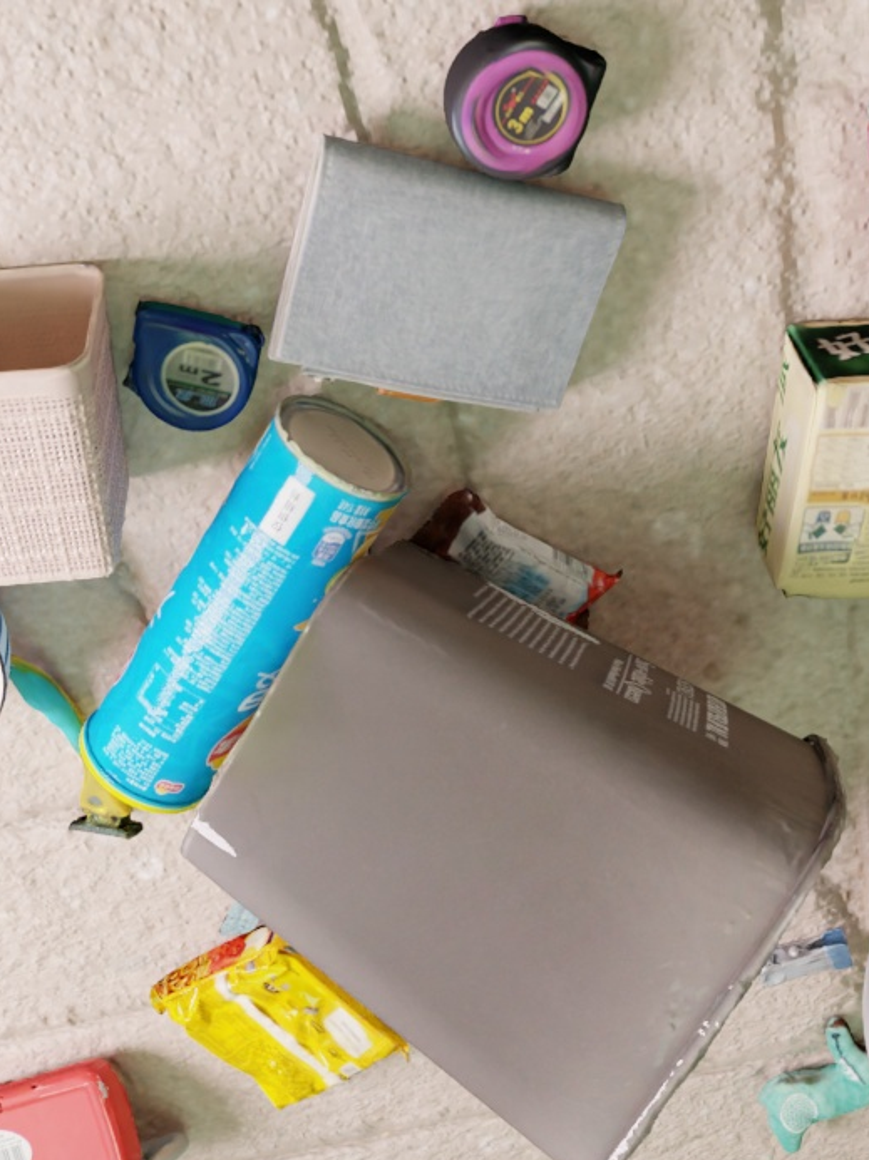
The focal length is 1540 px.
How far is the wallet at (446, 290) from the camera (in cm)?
64.8
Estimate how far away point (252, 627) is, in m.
0.69
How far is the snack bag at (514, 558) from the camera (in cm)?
74.0
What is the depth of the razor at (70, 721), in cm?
79.3
